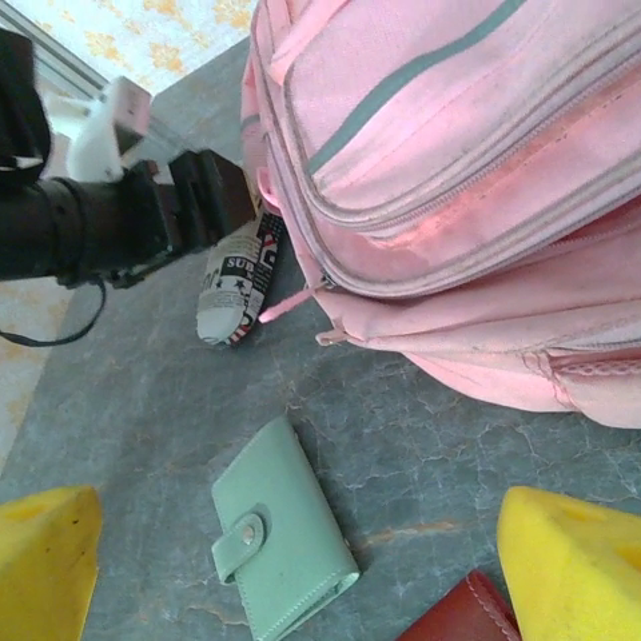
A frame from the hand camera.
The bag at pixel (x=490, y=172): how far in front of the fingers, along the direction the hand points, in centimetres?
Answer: In the gripper's forward direction, the gap from the tips to the bag measures 12.7 cm.
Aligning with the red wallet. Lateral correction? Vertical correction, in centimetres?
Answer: In the wrist camera view, aligning the jaws with the red wallet takes a move of 7.0 cm to the right and 12.7 cm down.
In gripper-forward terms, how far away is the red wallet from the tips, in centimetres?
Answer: The gripper's remaining advance to be level with the red wallet is 6.7 cm.
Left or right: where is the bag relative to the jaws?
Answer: Relative to the end effector, the bag falls on the right.
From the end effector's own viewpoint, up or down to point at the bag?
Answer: Pointing the TCP at the bag means moving it in the image up.
